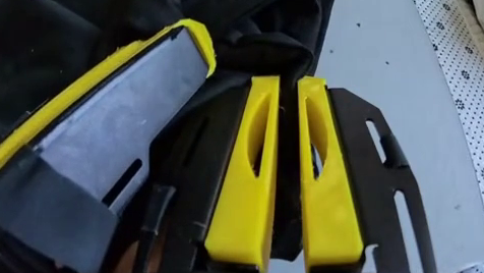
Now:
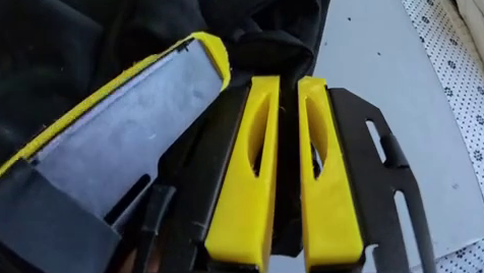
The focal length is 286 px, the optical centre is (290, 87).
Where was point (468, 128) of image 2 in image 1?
[477, 144]
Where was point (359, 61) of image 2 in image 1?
[366, 70]
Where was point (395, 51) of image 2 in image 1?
[405, 60]
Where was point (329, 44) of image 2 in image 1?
[337, 51]
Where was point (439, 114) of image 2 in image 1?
[449, 129]
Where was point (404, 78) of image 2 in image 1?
[413, 90]
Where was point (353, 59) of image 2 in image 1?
[360, 68]
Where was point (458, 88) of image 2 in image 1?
[470, 100]
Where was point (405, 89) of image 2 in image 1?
[413, 101]
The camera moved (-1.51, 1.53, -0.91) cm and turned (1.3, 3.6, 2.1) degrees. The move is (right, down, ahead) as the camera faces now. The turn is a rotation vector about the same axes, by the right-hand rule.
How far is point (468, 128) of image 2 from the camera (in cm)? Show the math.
In image 1: (477, 144)
Lens distortion: too large to triangulate
Depth by eye ≈ 32.0 cm
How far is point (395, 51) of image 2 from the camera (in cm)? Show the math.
In image 1: (405, 60)
Lens distortion: too large to triangulate
Depth by eye ≈ 35.0 cm
